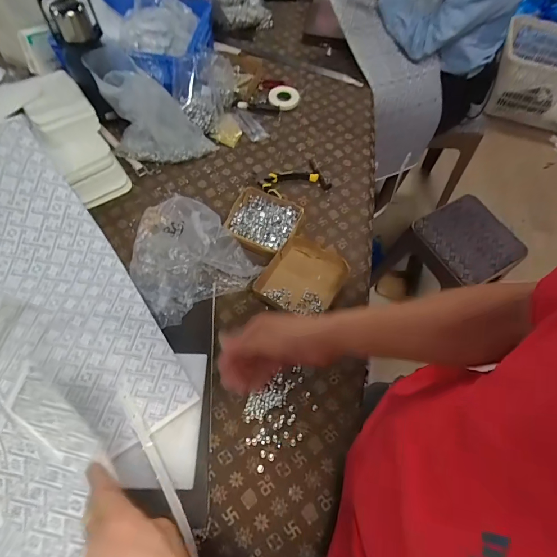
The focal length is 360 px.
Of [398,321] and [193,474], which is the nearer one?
[398,321]

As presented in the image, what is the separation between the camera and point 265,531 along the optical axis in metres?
0.522

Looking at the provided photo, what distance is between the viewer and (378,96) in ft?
3.240

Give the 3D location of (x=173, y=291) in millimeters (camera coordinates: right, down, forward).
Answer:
(-190, 23, 647)

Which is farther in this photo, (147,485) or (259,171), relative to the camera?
(259,171)

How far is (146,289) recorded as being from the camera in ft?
2.140

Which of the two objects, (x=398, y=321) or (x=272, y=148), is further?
(x=272, y=148)

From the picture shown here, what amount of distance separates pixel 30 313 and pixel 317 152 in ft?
2.254

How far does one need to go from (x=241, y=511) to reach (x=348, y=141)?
0.796m

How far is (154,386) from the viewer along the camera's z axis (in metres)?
0.584

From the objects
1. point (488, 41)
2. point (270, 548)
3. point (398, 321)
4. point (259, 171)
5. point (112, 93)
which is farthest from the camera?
point (488, 41)

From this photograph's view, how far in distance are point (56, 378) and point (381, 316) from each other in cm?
51.5

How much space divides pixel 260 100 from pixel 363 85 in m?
0.293

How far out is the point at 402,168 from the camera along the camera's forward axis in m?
1.347

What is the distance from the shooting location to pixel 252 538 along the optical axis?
51.8 centimetres

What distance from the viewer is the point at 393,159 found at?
1296mm

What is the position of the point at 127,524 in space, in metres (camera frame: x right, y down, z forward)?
(-0.124, 0.202, 0.293)

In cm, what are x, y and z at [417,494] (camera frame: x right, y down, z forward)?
(11.8, 18.4, 30.3)

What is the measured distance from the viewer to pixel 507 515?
0.210 m

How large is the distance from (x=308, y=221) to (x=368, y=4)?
0.691 meters

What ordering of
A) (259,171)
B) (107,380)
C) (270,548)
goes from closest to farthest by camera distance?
1. (270,548)
2. (107,380)
3. (259,171)

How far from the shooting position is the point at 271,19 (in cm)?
105.0

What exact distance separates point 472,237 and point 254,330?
0.905 metres
